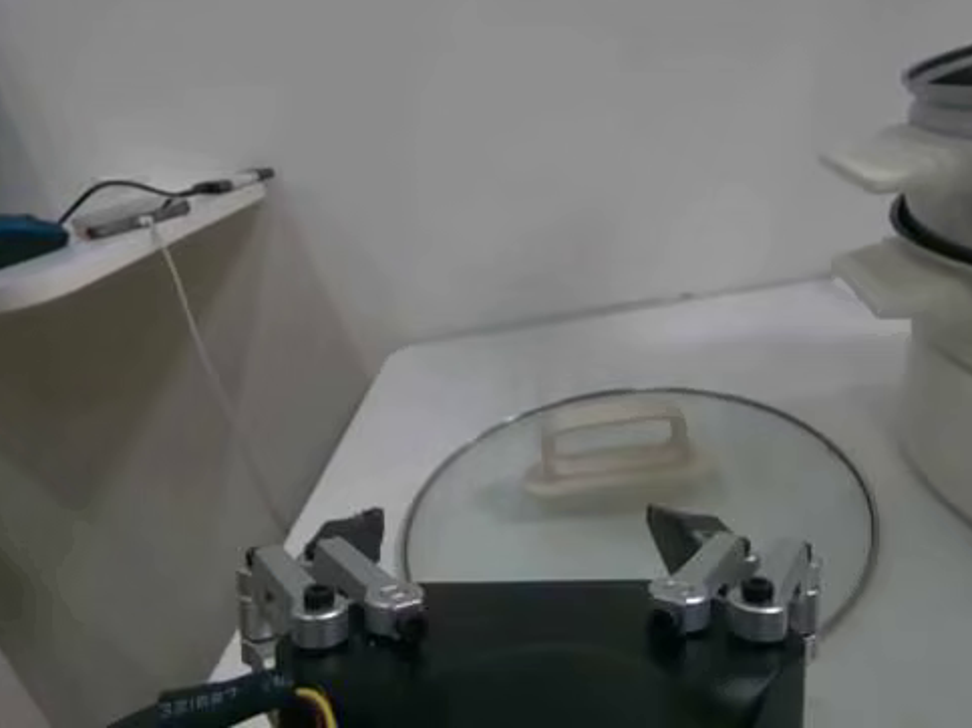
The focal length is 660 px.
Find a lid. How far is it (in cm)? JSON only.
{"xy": [528, 511], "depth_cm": 43.4}
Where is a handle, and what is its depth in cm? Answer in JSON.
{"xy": [908, 157], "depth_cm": 28.8}
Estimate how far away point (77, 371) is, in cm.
84.2
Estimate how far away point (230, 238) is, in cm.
75.4
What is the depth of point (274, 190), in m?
0.73
